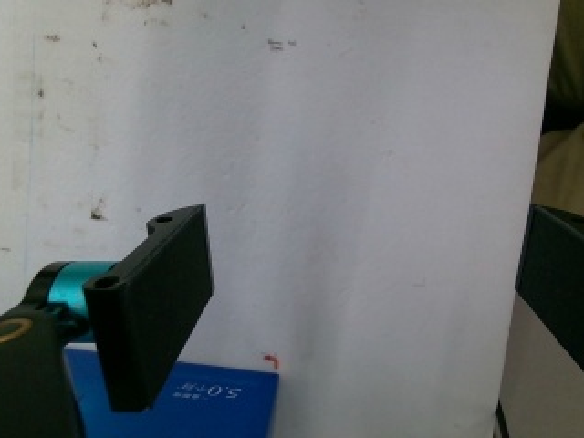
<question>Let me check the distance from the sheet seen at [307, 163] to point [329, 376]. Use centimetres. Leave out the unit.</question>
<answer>12.9</answer>
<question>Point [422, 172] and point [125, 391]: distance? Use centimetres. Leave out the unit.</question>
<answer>19.3</answer>
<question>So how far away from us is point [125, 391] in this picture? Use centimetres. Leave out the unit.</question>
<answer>7.6</answer>
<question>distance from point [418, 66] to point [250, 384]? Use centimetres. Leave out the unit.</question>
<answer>20.7</answer>
